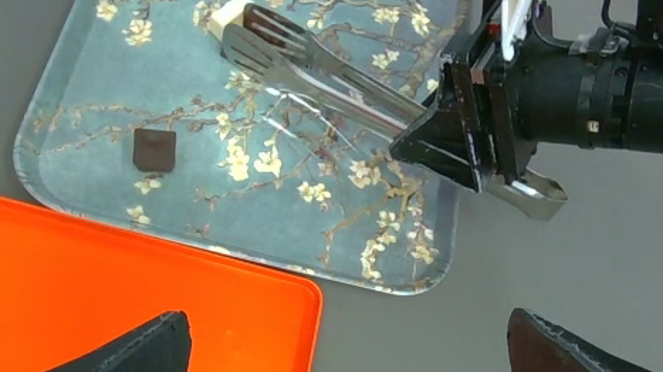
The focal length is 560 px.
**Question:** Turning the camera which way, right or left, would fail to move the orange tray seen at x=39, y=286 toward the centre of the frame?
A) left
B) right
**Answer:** B)

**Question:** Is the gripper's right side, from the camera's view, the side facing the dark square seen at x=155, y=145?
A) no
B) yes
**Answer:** A)

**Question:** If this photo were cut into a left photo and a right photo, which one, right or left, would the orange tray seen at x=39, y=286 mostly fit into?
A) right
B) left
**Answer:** B)

